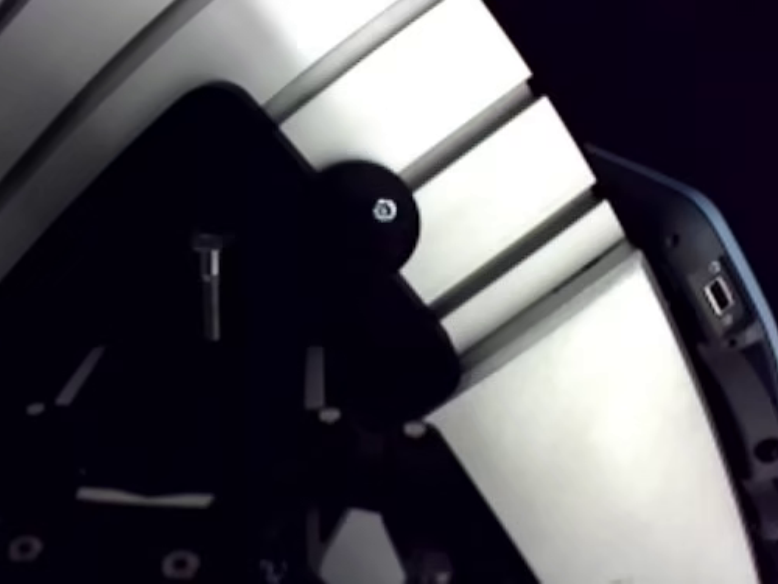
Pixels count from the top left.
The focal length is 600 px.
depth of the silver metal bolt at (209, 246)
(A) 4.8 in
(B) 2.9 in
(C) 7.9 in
C
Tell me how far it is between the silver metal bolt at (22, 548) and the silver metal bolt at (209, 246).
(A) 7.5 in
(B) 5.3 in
B
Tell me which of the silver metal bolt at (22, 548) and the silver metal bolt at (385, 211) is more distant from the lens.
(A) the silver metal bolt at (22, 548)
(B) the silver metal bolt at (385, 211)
B
